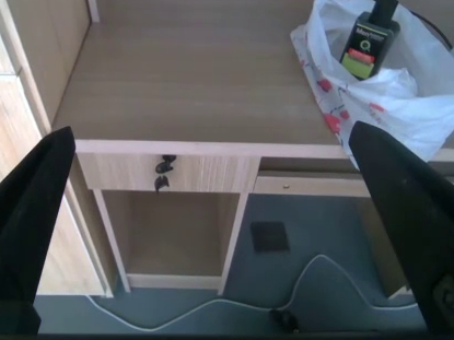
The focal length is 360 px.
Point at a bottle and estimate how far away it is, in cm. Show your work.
Location: (375, 30)
Endpoints: (354, 28), (389, 44)
Span in the image = sqrt((389 - 354)^2 + (44 - 28)^2) = 38 px
Physical span ≈ 5.6 cm
Distance = focal length * physical span / span in the image = 360 * 5.6 / 38 = 53.1 cm
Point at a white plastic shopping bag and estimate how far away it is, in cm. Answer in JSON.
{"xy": [409, 100], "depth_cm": 40.5}
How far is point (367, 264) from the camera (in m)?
1.020
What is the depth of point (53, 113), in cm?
50.0
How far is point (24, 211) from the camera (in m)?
0.089
